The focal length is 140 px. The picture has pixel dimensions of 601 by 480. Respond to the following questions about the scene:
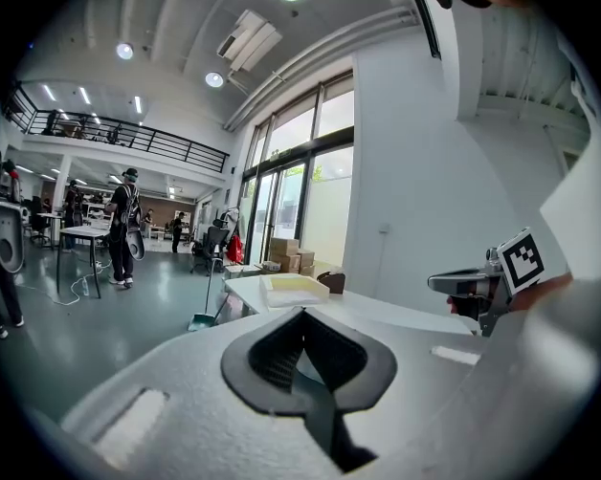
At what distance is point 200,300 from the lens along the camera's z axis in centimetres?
167.9

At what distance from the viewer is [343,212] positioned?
6.061ft

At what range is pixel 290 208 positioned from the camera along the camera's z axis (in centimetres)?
250.2

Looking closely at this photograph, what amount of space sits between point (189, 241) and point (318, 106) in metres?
5.859

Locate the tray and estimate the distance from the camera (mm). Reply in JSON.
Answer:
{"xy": [292, 288], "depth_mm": 798}

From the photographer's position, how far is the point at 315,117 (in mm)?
2231

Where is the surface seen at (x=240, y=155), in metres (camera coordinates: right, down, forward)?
(-1.772, -2.512, 3.741)

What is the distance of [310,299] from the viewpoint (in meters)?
0.652

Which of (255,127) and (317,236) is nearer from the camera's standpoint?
(317,236)

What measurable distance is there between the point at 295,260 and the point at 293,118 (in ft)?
10.946

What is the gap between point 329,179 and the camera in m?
2.036

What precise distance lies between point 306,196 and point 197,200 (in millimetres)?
5237

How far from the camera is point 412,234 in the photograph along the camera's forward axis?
1053mm

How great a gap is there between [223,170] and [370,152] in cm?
487.4

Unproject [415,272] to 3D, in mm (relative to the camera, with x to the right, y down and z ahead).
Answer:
(965, 280, 1012)

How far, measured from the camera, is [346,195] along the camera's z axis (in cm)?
182.4

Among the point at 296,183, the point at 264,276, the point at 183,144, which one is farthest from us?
the point at 183,144

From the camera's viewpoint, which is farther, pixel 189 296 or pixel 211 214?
pixel 211 214
